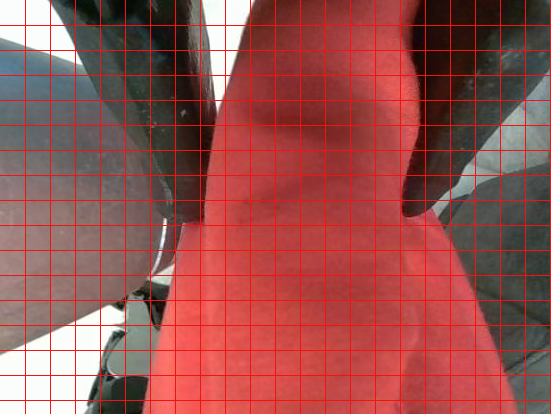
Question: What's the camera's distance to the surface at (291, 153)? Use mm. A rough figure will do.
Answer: 61 millimeters.

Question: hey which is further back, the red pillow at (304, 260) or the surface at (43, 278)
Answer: The surface at (43, 278).

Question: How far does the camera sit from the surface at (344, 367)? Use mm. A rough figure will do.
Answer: 56 millimeters.

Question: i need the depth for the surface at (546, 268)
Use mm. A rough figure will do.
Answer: 404 millimeters.

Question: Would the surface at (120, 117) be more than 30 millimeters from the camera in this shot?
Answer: Yes.

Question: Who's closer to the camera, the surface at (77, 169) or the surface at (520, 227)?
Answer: The surface at (77, 169).

